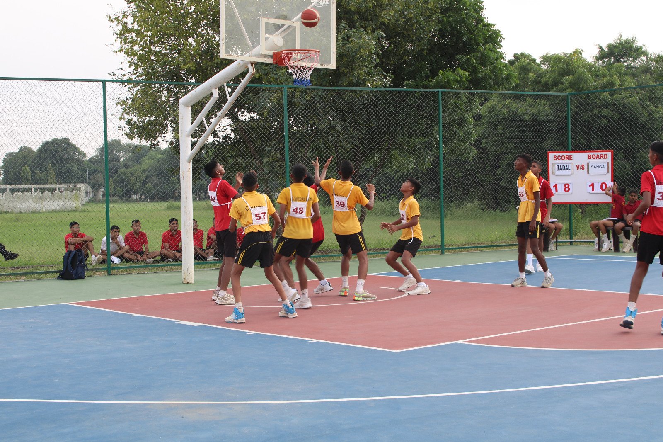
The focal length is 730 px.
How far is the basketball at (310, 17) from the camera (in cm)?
1167.2
